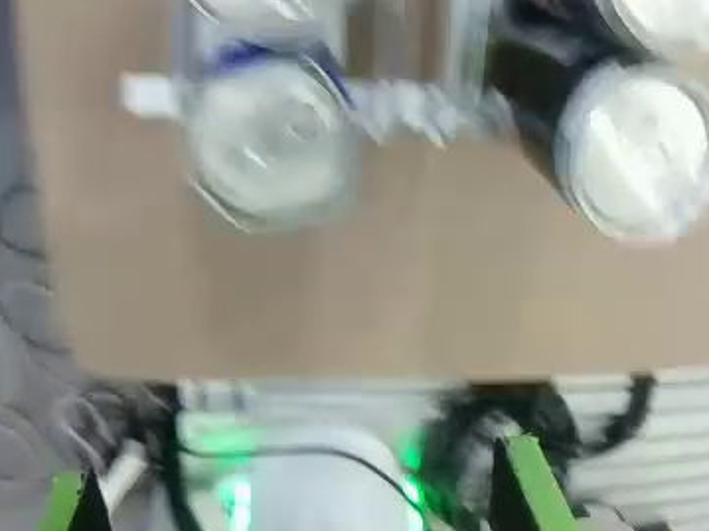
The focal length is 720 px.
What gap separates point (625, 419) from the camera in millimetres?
620

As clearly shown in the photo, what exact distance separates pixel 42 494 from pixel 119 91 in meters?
1.520

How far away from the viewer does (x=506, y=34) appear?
0.287 metres

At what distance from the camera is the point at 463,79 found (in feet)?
1.091

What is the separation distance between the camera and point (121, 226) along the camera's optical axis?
0.362 metres

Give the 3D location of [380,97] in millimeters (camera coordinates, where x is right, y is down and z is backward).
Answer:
(13, -79, -335)

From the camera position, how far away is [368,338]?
404 mm

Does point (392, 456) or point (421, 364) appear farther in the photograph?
point (392, 456)

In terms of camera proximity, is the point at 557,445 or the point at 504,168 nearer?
the point at 504,168

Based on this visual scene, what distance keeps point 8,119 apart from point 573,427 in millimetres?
1083

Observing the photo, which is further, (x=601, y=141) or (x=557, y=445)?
(x=557, y=445)

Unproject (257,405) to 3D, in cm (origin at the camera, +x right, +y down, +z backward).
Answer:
(-7.9, 11.7, -58.8)

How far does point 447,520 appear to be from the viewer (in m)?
0.593

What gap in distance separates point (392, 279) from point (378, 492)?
0.809ft

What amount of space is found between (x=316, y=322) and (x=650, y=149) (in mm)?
231

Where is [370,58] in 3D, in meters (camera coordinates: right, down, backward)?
(0.009, -0.097, -0.328)

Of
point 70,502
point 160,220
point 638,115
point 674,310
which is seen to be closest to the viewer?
point 70,502

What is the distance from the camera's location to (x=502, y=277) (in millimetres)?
392

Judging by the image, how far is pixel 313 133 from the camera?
0.196 metres

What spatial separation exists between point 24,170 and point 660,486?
1155 mm

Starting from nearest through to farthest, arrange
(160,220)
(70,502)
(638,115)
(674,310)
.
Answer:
1. (70,502)
2. (638,115)
3. (160,220)
4. (674,310)

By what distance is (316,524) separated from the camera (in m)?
0.519

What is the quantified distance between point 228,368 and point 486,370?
0.152 m
